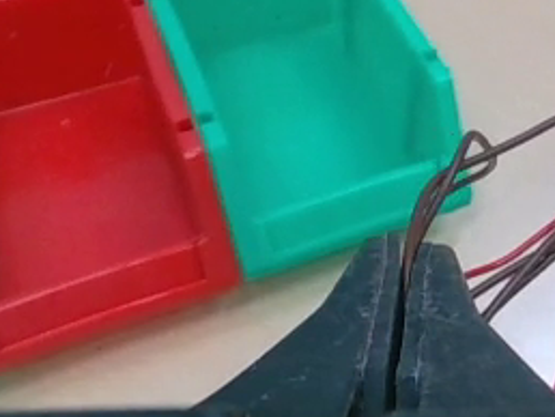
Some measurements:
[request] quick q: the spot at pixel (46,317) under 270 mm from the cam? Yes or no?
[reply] no
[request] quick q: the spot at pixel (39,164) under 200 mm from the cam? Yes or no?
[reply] no
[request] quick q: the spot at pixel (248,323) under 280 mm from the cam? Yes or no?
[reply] no
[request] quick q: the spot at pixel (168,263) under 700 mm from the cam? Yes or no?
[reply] yes
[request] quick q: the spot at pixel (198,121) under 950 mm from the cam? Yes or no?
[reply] yes
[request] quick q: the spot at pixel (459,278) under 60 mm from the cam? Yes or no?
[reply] no
